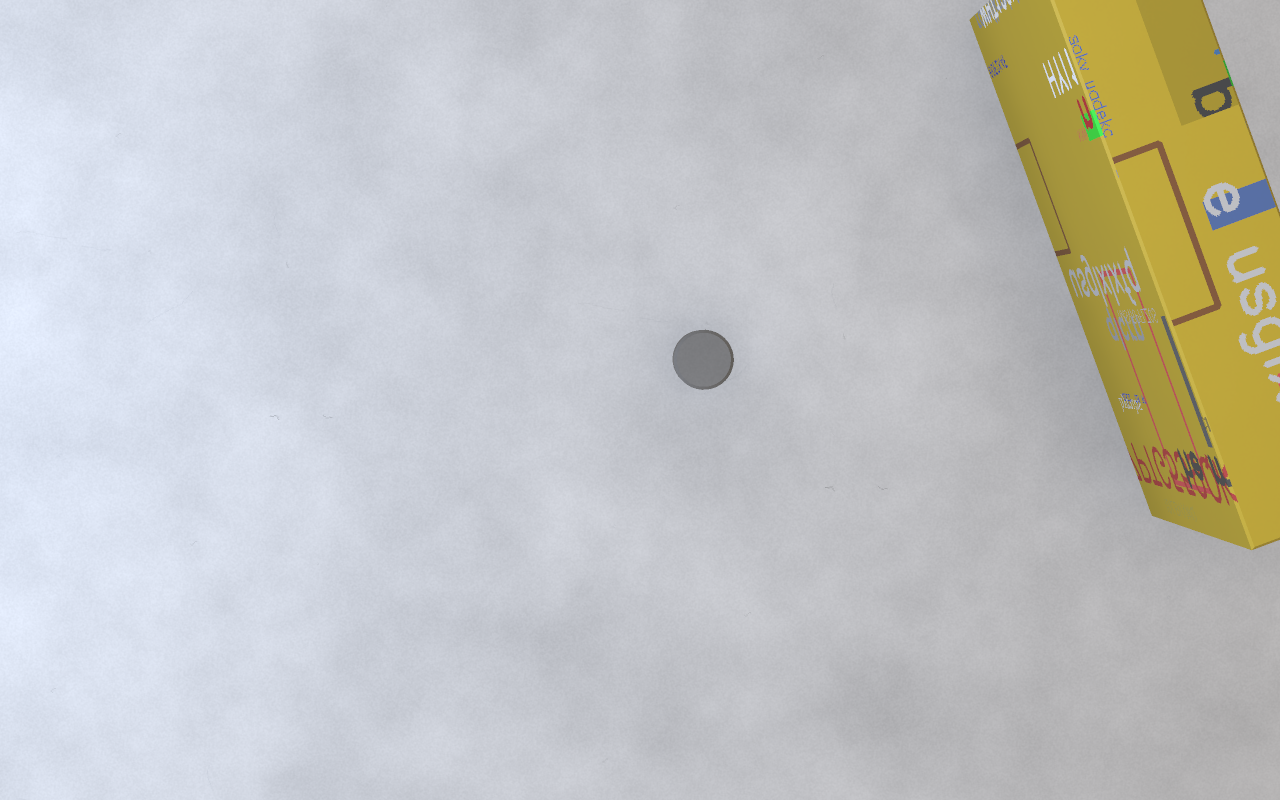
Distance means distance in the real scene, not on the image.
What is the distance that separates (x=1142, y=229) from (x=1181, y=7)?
0.062m

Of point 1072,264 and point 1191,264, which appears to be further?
point 1072,264

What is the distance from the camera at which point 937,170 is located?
58.5 cm

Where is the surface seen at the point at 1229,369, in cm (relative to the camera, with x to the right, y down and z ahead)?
(16.4, -0.8, 48.8)

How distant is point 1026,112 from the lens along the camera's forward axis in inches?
21.83

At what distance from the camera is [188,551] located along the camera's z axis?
58.9 cm

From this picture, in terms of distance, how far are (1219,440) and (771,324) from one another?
0.157 m

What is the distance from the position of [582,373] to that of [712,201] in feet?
0.236

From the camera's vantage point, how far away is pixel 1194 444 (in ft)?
1.666

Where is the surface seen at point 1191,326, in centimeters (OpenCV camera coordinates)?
(15.3, -2.0, 48.8)

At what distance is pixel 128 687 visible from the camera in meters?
0.591

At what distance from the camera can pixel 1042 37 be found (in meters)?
0.507

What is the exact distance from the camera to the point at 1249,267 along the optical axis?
488mm

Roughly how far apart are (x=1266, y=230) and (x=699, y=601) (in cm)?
21.7

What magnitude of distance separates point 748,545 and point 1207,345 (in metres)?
0.170

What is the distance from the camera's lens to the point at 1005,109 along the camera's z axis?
0.579m

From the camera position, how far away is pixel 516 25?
1.913ft

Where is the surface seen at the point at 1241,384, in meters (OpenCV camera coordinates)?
(0.167, -0.004, 0.489)

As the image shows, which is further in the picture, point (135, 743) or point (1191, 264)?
point (135, 743)

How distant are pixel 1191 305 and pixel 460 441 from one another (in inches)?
9.40
